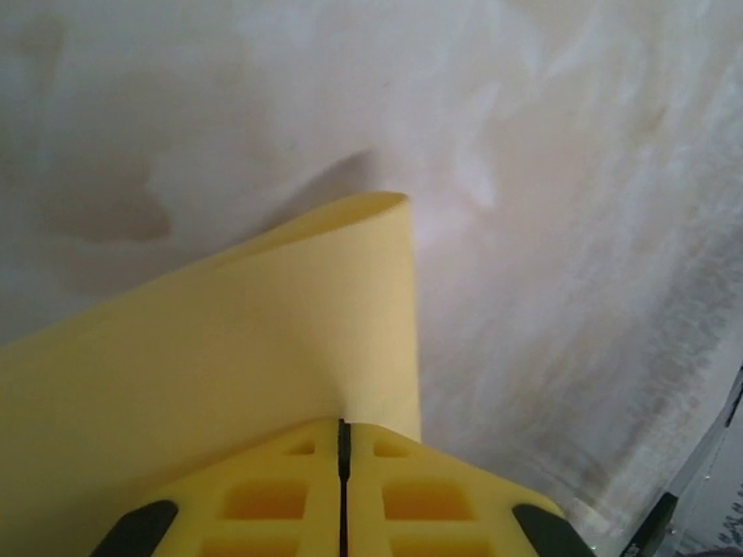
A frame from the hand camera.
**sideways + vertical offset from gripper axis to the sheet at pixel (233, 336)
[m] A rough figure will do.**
0.02 m to the left / 0.03 m up.

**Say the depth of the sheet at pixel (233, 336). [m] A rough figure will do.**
0.07 m.

